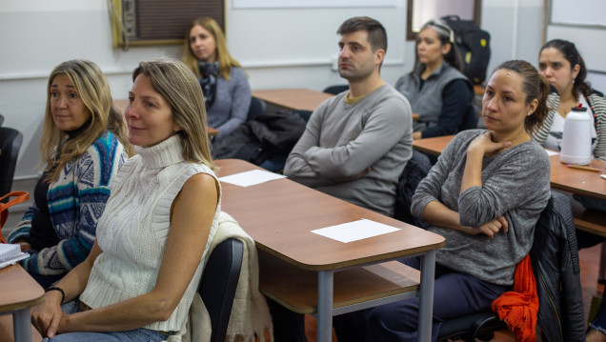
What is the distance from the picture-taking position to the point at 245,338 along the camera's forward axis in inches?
80.6

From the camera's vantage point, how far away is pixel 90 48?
4.67 metres

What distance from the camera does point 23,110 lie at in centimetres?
451

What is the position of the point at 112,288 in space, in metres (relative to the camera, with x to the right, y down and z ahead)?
(-0.49, 0.30, 1.88)

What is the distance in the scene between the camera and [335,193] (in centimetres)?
308

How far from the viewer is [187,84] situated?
72.6 inches

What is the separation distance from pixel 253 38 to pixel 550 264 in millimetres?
3426

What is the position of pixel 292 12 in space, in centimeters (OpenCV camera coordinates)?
(-7, -118, 537)

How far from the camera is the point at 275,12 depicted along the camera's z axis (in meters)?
5.30

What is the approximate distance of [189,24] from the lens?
4.93 meters

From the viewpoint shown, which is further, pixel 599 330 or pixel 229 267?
pixel 599 330

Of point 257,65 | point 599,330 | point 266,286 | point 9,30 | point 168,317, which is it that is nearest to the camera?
point 168,317

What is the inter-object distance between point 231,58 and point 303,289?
2878mm

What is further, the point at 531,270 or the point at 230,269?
the point at 531,270

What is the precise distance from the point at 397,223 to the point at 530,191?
1.43 ft

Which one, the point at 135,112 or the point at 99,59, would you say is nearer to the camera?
the point at 135,112

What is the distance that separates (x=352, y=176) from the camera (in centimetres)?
303

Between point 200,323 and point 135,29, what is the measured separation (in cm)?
329

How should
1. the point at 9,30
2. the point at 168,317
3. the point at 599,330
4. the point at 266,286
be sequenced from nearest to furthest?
the point at 168,317 → the point at 266,286 → the point at 599,330 → the point at 9,30

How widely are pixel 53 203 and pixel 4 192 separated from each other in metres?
0.83

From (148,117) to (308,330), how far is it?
159cm

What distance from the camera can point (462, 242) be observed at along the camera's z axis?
2402mm

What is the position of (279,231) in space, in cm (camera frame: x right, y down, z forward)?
(-7, 18, 219)
